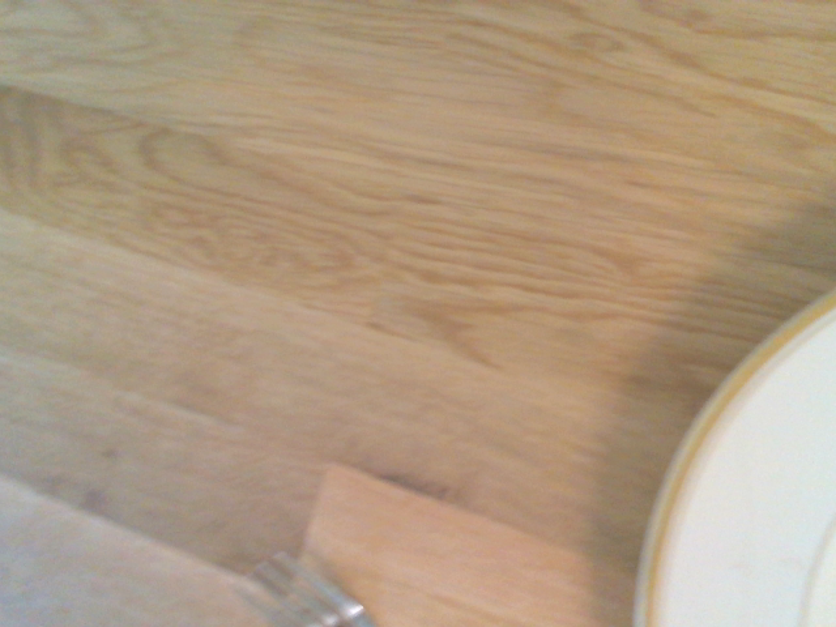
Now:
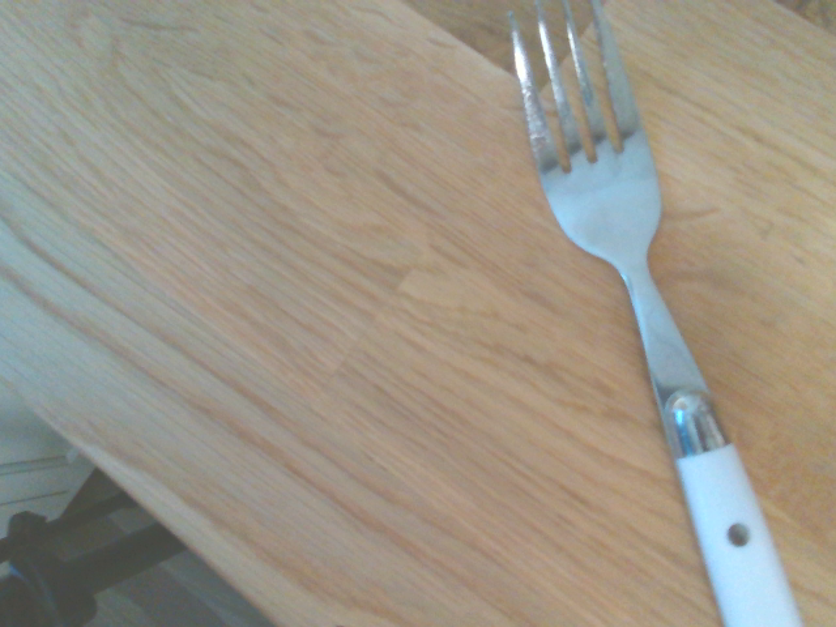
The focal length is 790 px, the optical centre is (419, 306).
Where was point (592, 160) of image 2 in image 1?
out of view
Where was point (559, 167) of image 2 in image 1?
out of view
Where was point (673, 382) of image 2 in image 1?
out of view
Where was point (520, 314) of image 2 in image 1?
out of view
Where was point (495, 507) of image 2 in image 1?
out of view
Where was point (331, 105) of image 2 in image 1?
out of view
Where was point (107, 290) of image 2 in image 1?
out of view
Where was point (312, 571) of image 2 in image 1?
out of view
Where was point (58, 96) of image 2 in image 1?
out of view
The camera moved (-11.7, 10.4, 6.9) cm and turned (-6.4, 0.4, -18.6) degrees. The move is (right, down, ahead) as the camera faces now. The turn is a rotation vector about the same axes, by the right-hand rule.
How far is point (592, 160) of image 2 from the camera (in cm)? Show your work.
Same point in image 1: out of view, so can't triangulate
Depth ≈ 20.1 cm
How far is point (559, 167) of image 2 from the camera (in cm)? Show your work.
Same point in image 1: out of view, so can't triangulate
Depth ≈ 20.3 cm
